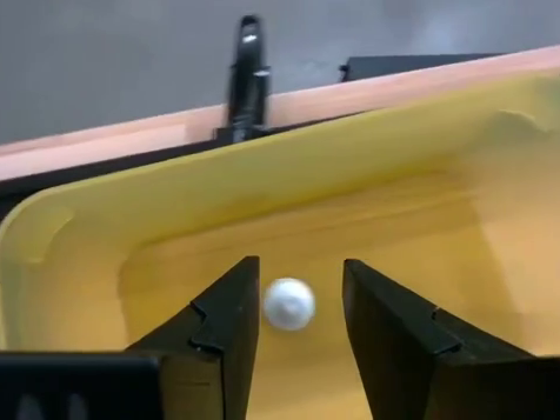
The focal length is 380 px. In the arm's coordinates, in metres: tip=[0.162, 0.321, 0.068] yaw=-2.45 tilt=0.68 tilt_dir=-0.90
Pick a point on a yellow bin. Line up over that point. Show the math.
Yellow bin: pixel (347, 188)
Where the gripper would land: (302, 288)
Offset right in the image ≈ 0.025 m
Offset up in the image ≈ 0.049 m
Image right, in the arm's axes = (cos(yaw), sin(yaw)) = (cos(-2.45), sin(-2.45)) = (-0.770, -0.638)
Image up, in the arm's axes = (-sin(yaw), cos(yaw)) = (0.638, -0.770)
Move = offset right × image right + offset up × image up = 0.025 × (-0.770, -0.638) + 0.049 × (0.638, -0.770) = (0.012, -0.054) m
Target = tip + move = (0.162, 0.321) + (0.012, -0.054) = (0.174, 0.267) m
Length of the move = √(0.012² + (-0.054)²) = 0.055 m
Lined up before the move (within 0.02 m)? 0.055 ≥ 0.02, so no
